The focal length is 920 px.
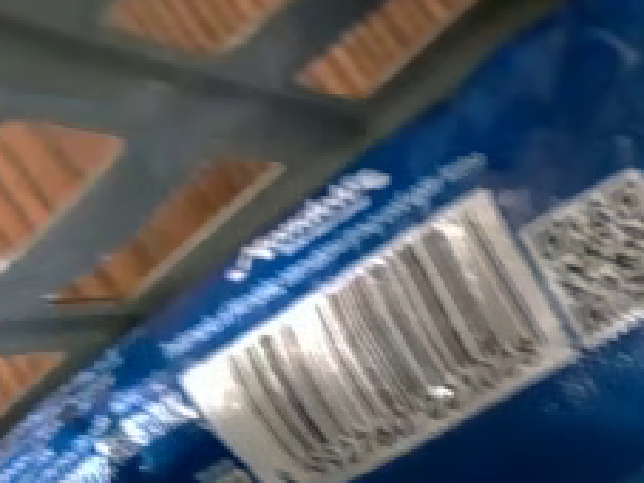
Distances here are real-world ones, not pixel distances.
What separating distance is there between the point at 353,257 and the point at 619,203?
2.7 centimetres

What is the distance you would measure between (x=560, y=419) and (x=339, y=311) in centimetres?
2.4

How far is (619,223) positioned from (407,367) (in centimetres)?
2.5

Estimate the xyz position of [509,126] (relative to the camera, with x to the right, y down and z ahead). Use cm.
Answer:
(1.8, -1.1, 8.7)

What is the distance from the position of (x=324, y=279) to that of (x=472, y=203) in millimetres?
17

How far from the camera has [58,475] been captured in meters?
0.11

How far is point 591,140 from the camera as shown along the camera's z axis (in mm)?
84

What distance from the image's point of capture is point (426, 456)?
9.4 cm

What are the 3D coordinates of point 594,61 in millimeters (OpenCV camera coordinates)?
(26, -17, 85)

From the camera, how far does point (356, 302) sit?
92 millimetres

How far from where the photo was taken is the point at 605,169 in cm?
8.3

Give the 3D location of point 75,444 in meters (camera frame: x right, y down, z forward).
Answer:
(-0.026, 0.022, 0.108)

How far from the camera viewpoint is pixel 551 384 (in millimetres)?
87

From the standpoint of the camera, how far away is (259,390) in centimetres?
9.7

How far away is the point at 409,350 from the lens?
0.09 m

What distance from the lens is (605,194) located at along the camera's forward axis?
8.3 cm
